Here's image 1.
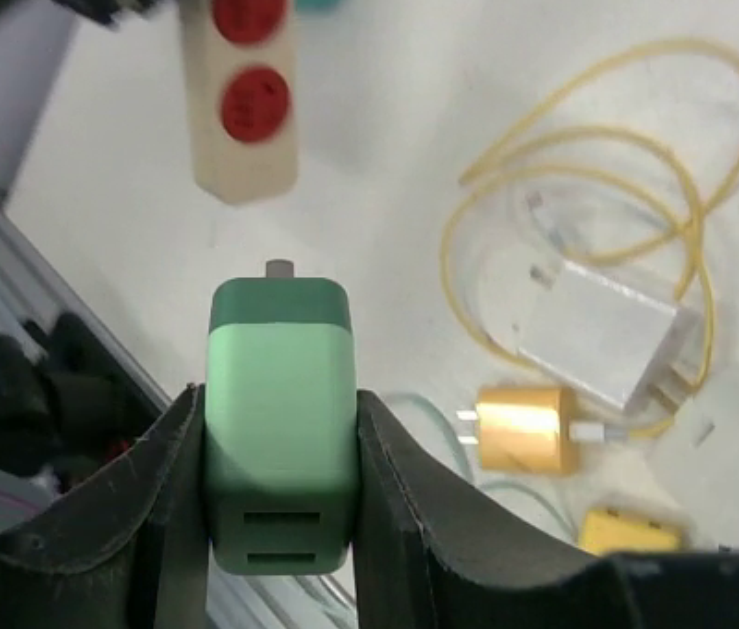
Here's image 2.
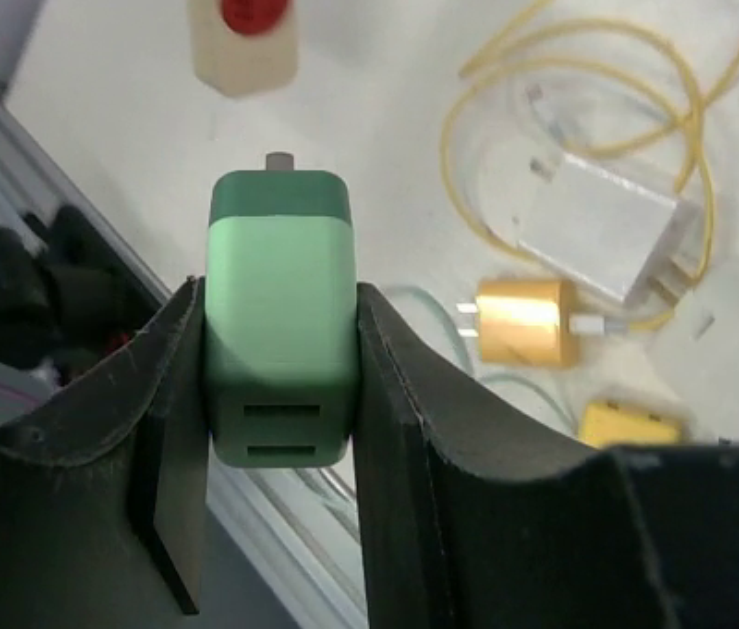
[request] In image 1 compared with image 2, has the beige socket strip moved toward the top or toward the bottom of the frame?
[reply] Toward the bottom.
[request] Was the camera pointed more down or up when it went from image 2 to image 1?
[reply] Up.
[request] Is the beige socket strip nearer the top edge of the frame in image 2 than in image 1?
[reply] Yes.
